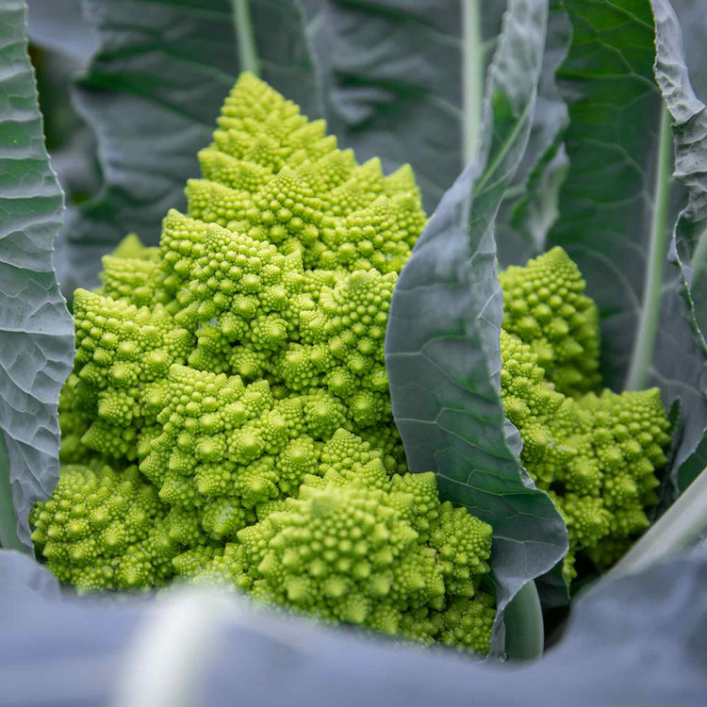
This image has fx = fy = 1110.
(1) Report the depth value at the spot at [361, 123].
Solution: 38.4 cm
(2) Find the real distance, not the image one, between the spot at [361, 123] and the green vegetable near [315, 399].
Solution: 12.6 cm
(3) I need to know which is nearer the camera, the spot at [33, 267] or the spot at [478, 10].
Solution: The spot at [33, 267]
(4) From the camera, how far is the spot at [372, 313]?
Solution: 28.7 cm
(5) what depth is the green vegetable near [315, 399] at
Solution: 29.9 cm
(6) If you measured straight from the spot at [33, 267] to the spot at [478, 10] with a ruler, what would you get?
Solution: 17.6 cm
